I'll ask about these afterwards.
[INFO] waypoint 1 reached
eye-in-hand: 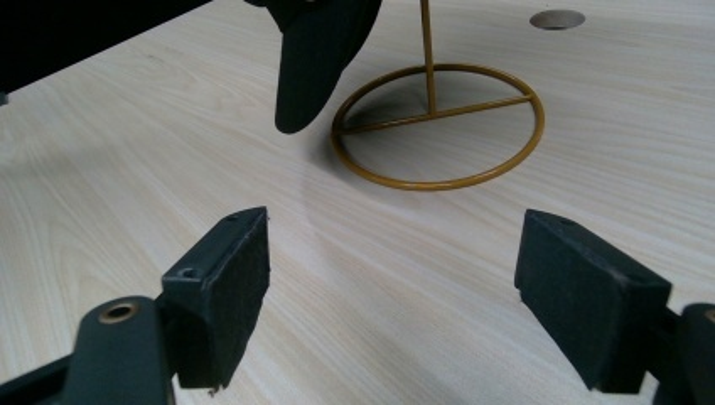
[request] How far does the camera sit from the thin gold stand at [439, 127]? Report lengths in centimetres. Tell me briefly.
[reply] Roughly 27.1 cm.
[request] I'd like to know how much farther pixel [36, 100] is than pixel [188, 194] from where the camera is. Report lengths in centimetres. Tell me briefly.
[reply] The gap is 19.0 cm.
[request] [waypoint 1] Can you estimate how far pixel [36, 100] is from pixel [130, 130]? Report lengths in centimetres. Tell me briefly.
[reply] Around 22.0 cm.
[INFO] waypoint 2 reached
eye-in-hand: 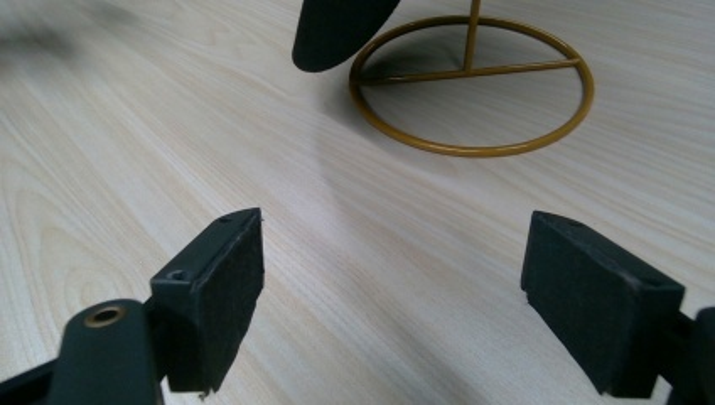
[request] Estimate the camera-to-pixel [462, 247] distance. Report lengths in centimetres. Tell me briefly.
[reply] I'd say 16.8 cm.
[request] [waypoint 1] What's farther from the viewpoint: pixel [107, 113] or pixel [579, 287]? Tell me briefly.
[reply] I think pixel [107, 113].
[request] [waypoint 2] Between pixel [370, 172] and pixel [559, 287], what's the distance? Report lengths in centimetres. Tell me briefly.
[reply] About 12.7 cm.
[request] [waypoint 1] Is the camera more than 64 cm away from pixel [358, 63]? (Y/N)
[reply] N
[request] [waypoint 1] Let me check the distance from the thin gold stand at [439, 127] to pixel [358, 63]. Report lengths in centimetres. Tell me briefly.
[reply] I'd say 13.9 cm.
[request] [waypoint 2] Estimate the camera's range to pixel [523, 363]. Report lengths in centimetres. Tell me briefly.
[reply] I'd estimate 13.5 cm.
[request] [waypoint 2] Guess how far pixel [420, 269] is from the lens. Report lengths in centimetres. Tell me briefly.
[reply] Estimated at 16.3 cm.
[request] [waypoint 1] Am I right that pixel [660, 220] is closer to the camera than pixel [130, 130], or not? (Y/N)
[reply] Y
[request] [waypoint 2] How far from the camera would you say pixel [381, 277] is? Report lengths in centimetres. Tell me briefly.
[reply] It's about 16.2 cm away.
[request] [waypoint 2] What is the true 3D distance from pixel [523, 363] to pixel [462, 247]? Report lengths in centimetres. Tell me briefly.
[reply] Looks like 5.3 cm.
